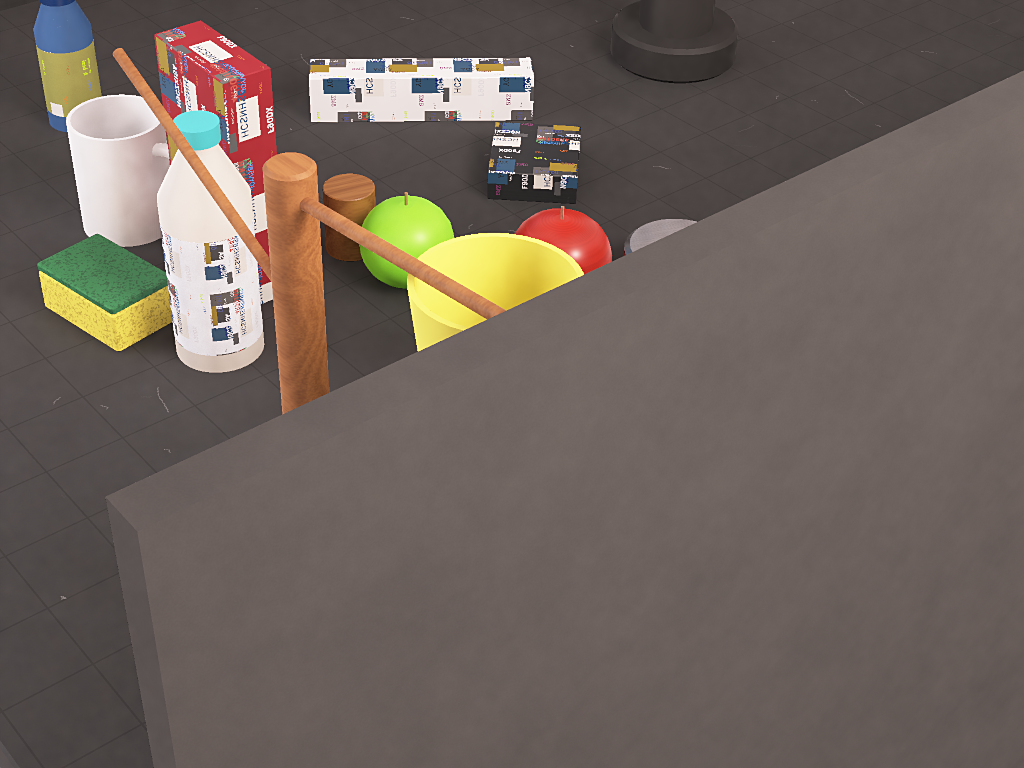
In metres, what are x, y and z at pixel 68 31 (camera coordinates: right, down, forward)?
(-0.373, -0.296, 1.322)

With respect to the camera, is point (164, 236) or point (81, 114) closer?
point (164, 236)

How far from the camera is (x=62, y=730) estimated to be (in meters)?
0.862

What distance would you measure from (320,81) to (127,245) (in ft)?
0.817

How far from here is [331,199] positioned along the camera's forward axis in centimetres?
119.9

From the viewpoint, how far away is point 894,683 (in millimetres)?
977

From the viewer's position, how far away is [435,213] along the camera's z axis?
3.857ft

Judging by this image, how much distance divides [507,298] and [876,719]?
1.393ft

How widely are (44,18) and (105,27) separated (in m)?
0.224

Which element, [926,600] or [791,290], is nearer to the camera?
[791,290]

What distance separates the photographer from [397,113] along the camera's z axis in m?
1.402

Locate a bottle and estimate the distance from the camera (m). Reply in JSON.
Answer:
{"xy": [209, 256], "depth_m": 1.055}

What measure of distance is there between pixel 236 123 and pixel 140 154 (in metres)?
0.148

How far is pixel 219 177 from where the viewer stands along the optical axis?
1.036 meters

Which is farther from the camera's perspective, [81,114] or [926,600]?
[81,114]

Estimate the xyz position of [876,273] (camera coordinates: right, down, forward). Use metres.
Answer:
(0.162, -0.049, 0.701)

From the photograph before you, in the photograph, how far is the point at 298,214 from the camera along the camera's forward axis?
748 millimetres

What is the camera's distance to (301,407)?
528mm

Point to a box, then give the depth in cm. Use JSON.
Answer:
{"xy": [421, 89], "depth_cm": 138.9}
